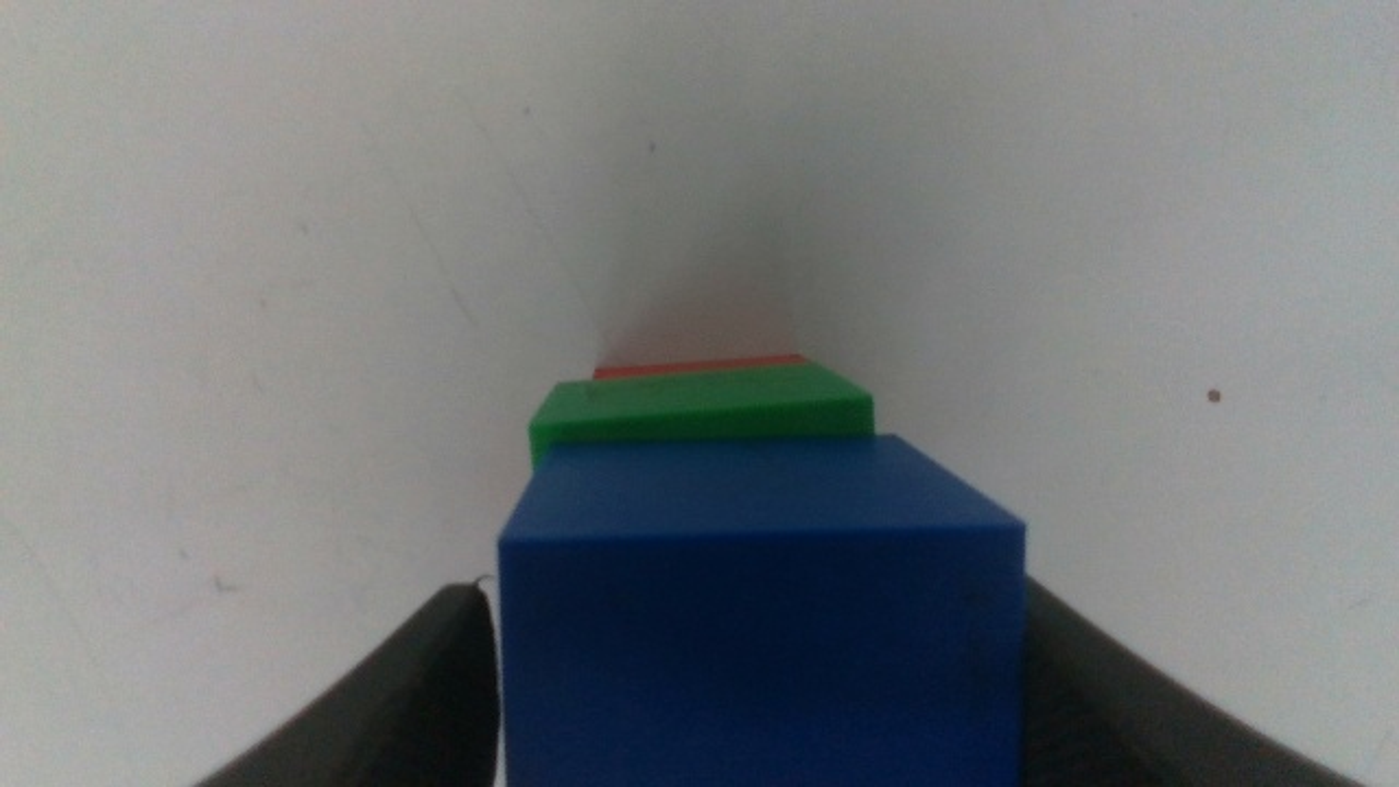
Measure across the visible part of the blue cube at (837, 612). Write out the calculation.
Actual size ≈ 5.2 cm
Endpoints: (501, 612), (1024, 612)
Size in the image = 1024 - 501 = 523 px
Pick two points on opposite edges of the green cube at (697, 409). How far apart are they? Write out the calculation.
Actual size ≈ 6.1 cm
Endpoints: (533, 423), (870, 395)
Size in the image = sqrt((870 - 533)^2 + (423 - 395)^2) = 338 px
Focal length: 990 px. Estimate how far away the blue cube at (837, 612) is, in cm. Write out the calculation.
Depth = focal length * actual size / size in the image = 990 * 5.2 / 523 = 9.8 cm
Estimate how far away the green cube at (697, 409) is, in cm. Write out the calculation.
Depth = focal length * actual size / size in the image = 990 * 6.1 / 338 = 17.9 cm
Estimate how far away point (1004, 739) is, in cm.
10.5
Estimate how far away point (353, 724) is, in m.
0.085
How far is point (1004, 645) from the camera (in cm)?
10.4
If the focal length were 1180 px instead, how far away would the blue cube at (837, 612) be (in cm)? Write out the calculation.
Depth = focal length * actual size / size in the image = 1180 * 5.2 / 523 = 11.7 cm
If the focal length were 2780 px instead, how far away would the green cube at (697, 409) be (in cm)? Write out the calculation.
Depth = focal length * actual size / size in the image = 2780 * 6.1 / 338 = 50.2 cm
